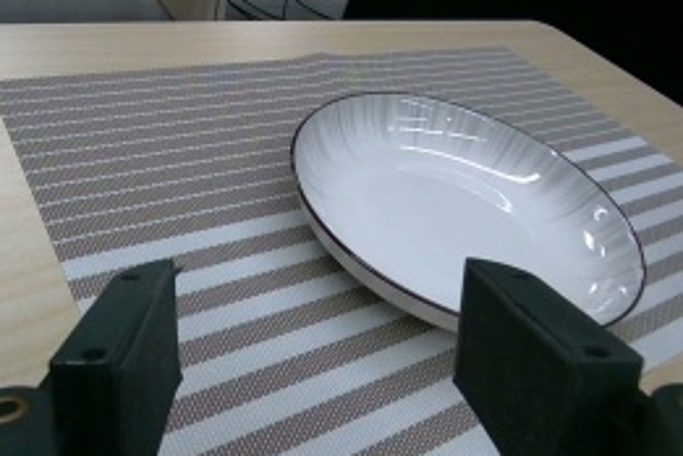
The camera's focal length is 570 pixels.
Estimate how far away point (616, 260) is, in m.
0.29
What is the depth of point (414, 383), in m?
0.24
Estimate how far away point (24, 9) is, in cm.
176.9
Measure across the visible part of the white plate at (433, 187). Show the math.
True size ~ 17.7 cm
Edge pixels: (295, 137), (633, 305)
Apparent size = sqrt((633 - 295)**2 + (305 - 137)**2) = 377 px
